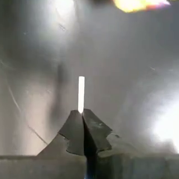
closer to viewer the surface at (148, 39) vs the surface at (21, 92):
The surface at (21, 92)
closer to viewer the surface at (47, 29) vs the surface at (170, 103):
The surface at (47, 29)
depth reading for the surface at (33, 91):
12.1 centimeters
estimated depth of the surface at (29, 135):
13.7 centimeters
